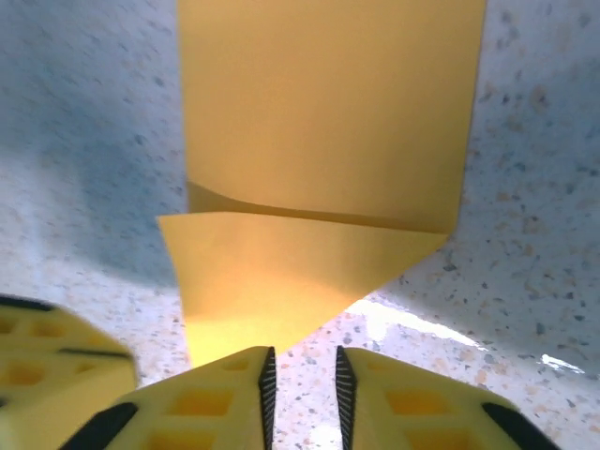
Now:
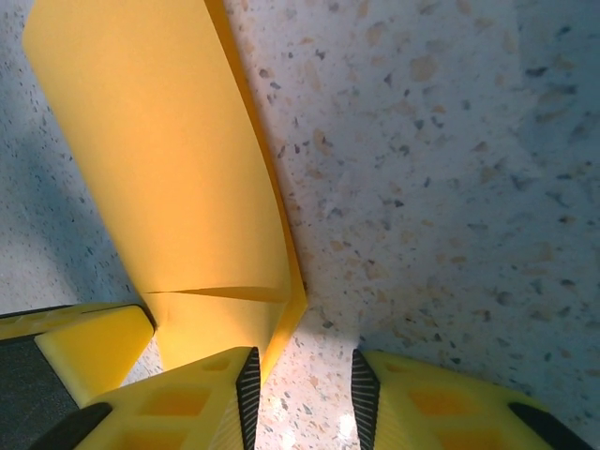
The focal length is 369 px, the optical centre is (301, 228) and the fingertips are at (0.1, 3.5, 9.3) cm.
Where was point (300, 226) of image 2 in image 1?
[469, 171]
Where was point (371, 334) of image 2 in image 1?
[497, 284]
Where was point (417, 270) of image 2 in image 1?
[580, 234]
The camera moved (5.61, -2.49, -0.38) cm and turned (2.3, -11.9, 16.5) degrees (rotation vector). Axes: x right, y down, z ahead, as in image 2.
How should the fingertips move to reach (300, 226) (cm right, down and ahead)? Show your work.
In image 1: (469, 171)
Lens distortion: small
Corrected for the turn = (469, 171) rotated by (-2.3, 11.9, -16.5) degrees = (545, 118)
Disparity in x = 545 - 300 = 245 px
Pixels from centre = 545 - 301 = 244 px
Depth = (focal length * move right - pixels from centre * move ahead) / disparity = (369 * 5.61 - 244 * (-0.38)) / 245 = (2070.09 - (-92.72)) / 245 = 2162.81 / 245 = 8.8 cm
Right of the camera = (x - centre x) * depth / focal length = (300 - 301) * 8.8 / 369 = 0.0 cm
Down from the camera = (y - centre y) * depth / focal length = (226 - 228) * 8.8 / 369 = 0.0 cm
From the fingertips = (right, down, depth) - fingertips = (0.0, 0.0, 8.8) - (0.1, 3.5, 9.3) = (-0.1, -3.5, -0.5) cm
Would the fingertips close on that exact spot? no
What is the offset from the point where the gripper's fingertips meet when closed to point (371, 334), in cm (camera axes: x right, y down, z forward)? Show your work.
In image 1: (497, 284)
Lens distortion: small
Corrected for the turn = (497, 284) rotated by (-2.3, 11.9, -16.5) degrees = (622, 229)
Disparity in x = 622 - 371 = 251 px
Pixels from centre = 622 - 301 = 321 px
Depth = (focal length * move right - pixels from centre * move ahead) / disparity = (369 * 5.61 - 321 * (-0.38)) / 251 = (2070.09 - (-121.98)) / 251 = 2192.07 / 251 = 8.7 cm
Right of the camera = (x - centre x) * depth / focal length = (371 - 301) * 8.7 / 369 = 1.7 cm
Down from the camera = (y - centre y) * depth / focal length = (334 - 228) * 8.7 / 369 = 2.5 cm
From the fingertips = (right, down, depth) - fingertips = (1.7, 2.5, 8.7) - (0.1, 3.5, 9.3) = (1.6, -1.0, -0.6) cm
Would the fingertips close on that exact spot? maybe
